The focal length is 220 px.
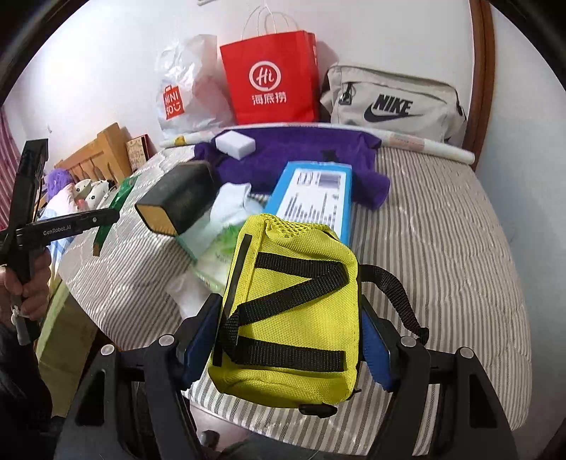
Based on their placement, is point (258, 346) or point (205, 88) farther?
point (205, 88)

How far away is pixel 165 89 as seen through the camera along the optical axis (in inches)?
17.55

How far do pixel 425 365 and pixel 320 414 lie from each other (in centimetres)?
5.0

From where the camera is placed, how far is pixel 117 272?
26.5 cm

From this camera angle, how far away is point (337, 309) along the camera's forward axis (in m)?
0.097

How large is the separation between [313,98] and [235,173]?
1.068 ft

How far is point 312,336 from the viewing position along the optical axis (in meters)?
0.092

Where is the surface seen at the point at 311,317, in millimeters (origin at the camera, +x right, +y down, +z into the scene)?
(11, 36, 97)

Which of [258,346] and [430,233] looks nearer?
[258,346]

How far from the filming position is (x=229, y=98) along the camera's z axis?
53.7cm

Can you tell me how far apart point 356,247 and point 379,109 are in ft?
1.177

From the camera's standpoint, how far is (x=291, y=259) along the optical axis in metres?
0.115

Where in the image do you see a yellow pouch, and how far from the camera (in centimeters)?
[290, 318], 9.7 centimeters

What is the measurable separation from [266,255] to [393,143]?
43.9cm

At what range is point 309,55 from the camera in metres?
0.383

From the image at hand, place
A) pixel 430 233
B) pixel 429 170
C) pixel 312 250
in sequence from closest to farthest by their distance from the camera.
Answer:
pixel 312 250 → pixel 430 233 → pixel 429 170

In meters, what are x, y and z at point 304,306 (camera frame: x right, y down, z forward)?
(0.008, 0.031, 0.100)

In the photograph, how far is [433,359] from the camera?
6.2 centimetres
